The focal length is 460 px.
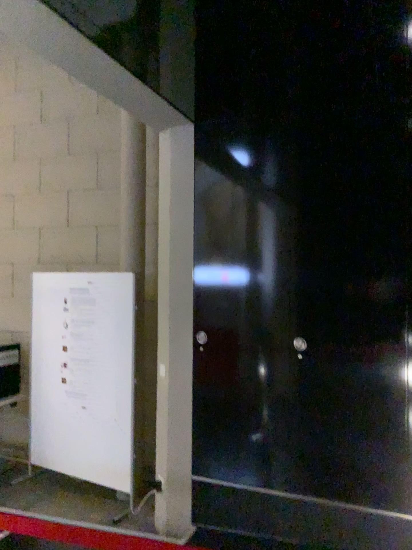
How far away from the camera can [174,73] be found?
3344 millimetres

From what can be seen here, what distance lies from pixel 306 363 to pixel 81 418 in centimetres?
221

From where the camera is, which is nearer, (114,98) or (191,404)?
(114,98)

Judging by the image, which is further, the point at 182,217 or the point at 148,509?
the point at 148,509

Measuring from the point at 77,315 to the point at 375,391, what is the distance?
102 inches

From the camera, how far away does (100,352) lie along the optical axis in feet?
12.9

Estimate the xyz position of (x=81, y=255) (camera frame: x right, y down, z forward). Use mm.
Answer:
(-1340, -144, 4934)

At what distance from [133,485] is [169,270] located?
1.95 m

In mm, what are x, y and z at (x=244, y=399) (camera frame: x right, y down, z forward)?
(267, 880, 3070)

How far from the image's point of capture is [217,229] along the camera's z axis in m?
3.18

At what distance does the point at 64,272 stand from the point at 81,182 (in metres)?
1.15

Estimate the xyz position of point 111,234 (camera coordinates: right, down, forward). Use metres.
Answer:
(-0.99, -0.37, 4.79)

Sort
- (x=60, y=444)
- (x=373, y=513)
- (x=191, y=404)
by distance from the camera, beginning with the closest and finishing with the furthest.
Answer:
(x=373, y=513) < (x=191, y=404) < (x=60, y=444)

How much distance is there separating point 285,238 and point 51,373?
103 inches

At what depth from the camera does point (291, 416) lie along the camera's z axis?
294 centimetres

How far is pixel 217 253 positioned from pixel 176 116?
0.96 m

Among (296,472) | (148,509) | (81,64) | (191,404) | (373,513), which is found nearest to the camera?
(81,64)

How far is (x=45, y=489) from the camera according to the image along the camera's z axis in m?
4.17

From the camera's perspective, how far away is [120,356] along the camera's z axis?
384cm

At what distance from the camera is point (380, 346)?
2744 mm

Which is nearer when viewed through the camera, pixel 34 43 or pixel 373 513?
pixel 34 43

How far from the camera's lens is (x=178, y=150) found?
331 cm

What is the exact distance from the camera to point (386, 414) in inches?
107
